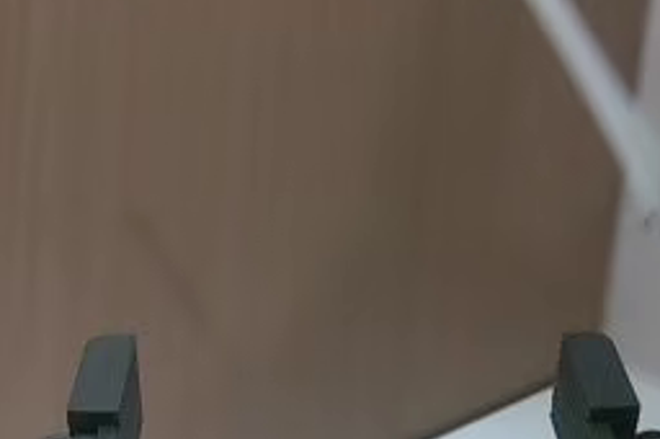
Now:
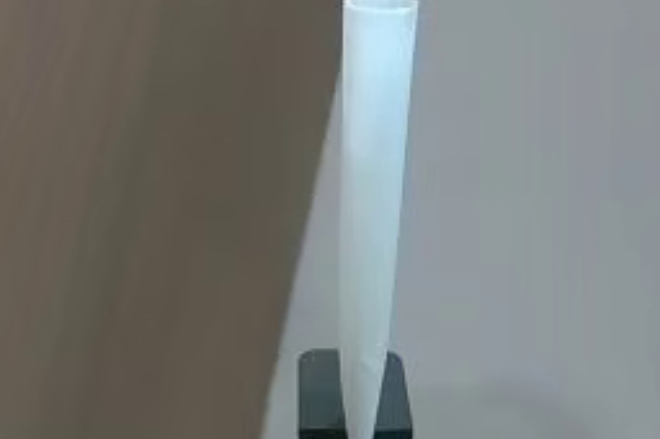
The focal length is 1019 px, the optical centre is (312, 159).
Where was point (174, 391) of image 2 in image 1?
[508, 133]
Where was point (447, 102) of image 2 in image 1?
out of view
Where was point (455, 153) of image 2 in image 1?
out of view
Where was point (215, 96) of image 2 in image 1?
out of view
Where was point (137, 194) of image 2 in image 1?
out of view
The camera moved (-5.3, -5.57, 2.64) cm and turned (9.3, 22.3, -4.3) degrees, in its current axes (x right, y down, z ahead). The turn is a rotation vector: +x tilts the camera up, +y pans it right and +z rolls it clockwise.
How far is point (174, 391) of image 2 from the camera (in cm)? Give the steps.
In image 1: (508, 133)
Lens distortion: small
With the camera's turn undone = (508, 133) rotated by (-9.3, -22.3, 4.3) degrees = (101, 301)
Parallax in y = 301 - 391 = -90 px
Pixels from centre = 301 - 159 = 142 px
Depth = (focal length * move down - pixels from centre * move ahead) / parallax = (1019 * (-5.57) - 142 * 2.64) / (-90) = (-5675.83 - 374.88) / (-90) = -6050.71 / (-90) = 67.2 cm
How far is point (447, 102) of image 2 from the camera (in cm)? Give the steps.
In image 1: out of view, so can't triangulate
Depth by eye ~ 76.6 cm
